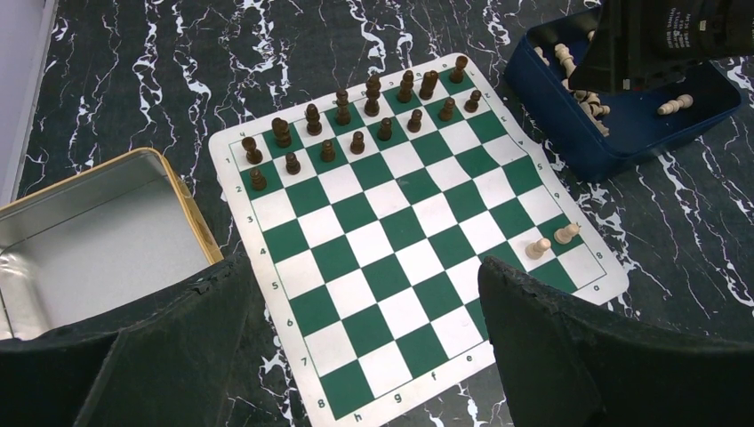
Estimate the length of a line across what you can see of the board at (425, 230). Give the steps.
True span: about 33.0 cm
Opposite edges: (263, 292), (557, 180)
Span in pixels = sqrt((557 - 263)^2 + (292 - 180)^2) = 315 px
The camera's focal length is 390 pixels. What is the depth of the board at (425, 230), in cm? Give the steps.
Depth = focal length * true span / span in pixels = 390 * 33.0 / 315 = 40.9 cm
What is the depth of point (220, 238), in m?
0.377
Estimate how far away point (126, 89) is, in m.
0.439
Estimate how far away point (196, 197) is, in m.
0.392
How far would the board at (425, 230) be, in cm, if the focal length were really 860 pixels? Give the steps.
Depth = focal length * true span / span in pixels = 860 * 33.0 / 315 = 90.1 cm
